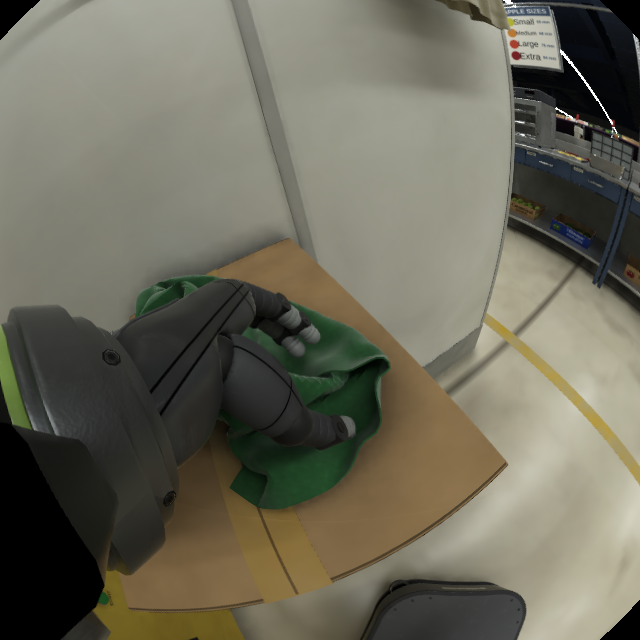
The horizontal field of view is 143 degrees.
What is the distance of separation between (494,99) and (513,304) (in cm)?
125.8

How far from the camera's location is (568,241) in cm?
132.1

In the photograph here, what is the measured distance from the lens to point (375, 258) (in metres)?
0.53

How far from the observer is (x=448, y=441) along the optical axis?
0.450 ft

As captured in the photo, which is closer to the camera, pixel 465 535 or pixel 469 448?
pixel 469 448

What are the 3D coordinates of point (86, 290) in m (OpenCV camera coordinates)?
(-0.383, -0.048, 0.294)

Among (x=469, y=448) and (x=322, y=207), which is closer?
(x=469, y=448)

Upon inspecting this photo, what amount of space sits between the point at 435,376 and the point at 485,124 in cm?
100.7

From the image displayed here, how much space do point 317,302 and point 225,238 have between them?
0.21 meters

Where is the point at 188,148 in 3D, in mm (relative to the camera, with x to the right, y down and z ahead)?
(-181, -237, 265)

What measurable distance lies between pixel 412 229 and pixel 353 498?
53.7cm

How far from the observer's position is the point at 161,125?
22.7 centimetres

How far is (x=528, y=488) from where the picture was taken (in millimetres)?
602

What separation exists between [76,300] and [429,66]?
78.1 cm

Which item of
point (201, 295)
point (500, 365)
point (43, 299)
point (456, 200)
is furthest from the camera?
point (500, 365)

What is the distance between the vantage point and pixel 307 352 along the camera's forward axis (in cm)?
21.2

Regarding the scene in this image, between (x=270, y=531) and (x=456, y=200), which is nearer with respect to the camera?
(x=270, y=531)

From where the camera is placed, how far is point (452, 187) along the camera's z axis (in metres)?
0.50

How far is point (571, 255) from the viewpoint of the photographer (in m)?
1.46

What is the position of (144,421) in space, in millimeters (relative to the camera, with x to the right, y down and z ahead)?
(-32, 18, 36)

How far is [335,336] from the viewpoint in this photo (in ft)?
0.69

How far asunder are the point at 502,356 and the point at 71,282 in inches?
61.46

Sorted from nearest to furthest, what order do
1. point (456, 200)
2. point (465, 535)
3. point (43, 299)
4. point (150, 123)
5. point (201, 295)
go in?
point (201, 295) < point (150, 123) < point (43, 299) < point (456, 200) < point (465, 535)
